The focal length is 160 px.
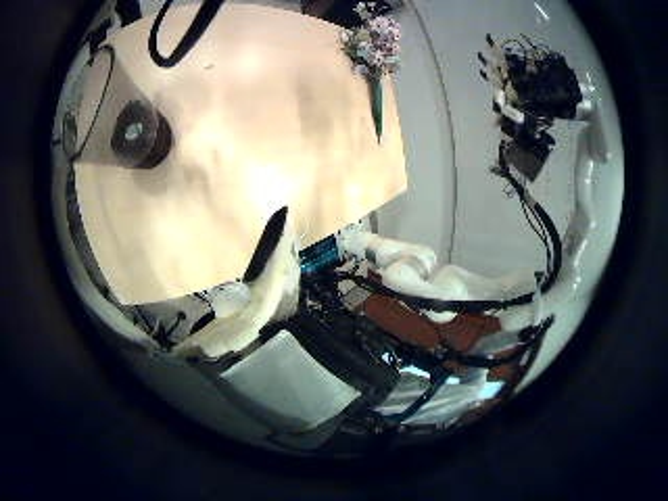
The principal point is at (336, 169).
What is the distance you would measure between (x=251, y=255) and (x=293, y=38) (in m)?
0.616

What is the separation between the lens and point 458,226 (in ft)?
3.015

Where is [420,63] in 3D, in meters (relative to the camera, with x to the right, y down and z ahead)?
(0.594, -0.746, 0.895)

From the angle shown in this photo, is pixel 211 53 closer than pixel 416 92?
Yes

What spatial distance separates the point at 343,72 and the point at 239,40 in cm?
35.0

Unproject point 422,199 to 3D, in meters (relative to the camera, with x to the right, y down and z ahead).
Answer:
(0.670, 0.233, 1.121)

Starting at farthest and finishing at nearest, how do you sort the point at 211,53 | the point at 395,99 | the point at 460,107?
the point at 395,99 > the point at 460,107 > the point at 211,53

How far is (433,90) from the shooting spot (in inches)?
35.02

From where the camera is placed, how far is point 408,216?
4.103 feet

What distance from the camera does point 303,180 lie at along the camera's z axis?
1.360 ft

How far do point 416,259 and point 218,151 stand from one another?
1.756ft

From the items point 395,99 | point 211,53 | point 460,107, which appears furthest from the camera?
point 395,99

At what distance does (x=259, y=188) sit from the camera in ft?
1.131

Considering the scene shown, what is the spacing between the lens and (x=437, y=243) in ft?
3.499

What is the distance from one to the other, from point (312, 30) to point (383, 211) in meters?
1.465

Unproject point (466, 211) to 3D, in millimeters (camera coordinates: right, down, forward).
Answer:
(890, 291, 862)

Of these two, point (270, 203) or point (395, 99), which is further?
point (395, 99)

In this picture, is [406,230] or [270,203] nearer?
[270,203]

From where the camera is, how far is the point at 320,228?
0.445m

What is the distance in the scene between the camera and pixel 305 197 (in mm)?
418

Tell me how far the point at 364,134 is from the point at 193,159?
514mm

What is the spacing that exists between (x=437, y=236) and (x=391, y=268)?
3.398ft

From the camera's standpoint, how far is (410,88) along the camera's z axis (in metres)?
1.011
